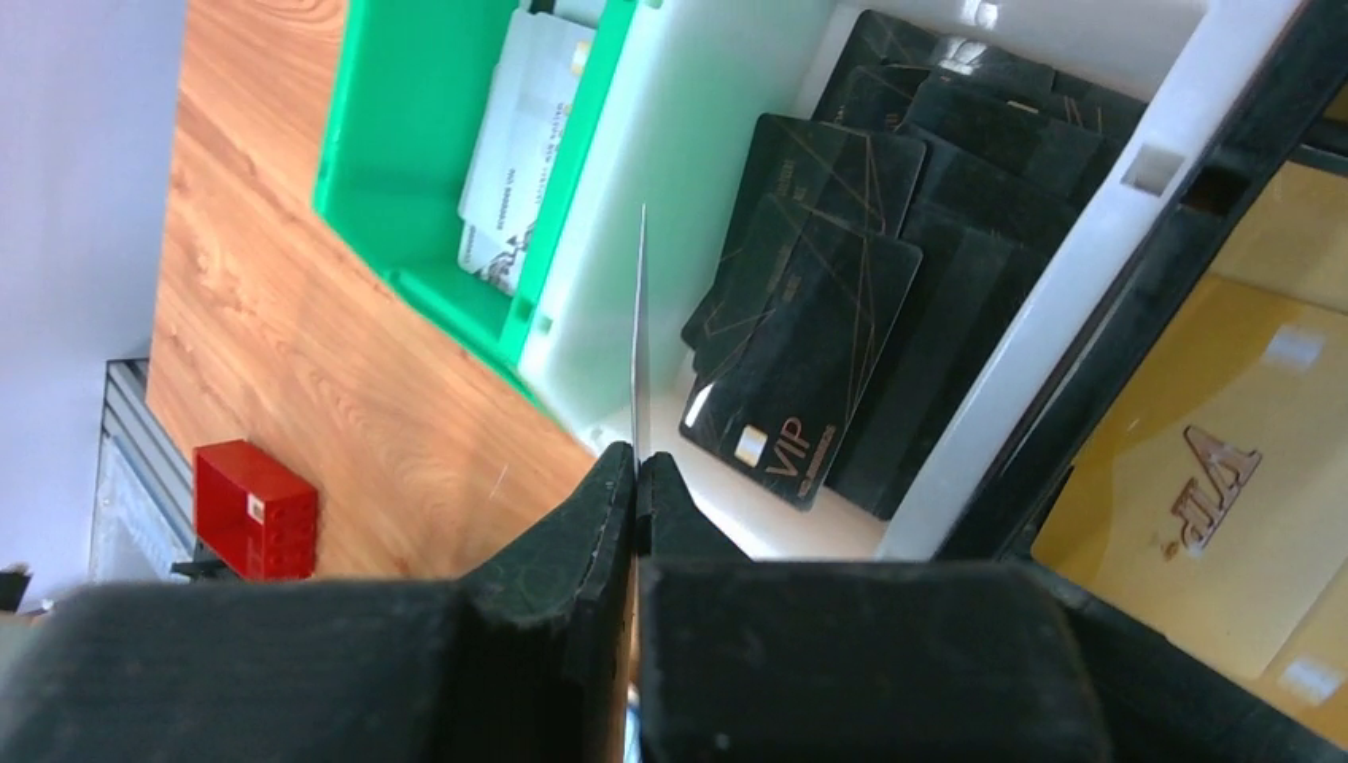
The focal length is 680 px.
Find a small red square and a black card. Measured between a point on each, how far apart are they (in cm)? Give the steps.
Small red square: at (255, 504), depth: about 41.8 cm
Black card: at (774, 401), depth: about 21.5 cm
Difference in the image plane: about 29.7 cm
Depth difference = 41.8 - 21.5 = 20.3 cm
Total distance = sqrt(difference in the image plane^2 + depth difference^2) = sqrt(29.7^2 + 20.3^2) = 36.0 cm
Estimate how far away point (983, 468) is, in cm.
13.3
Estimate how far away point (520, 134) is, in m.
0.262
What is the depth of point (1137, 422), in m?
0.173
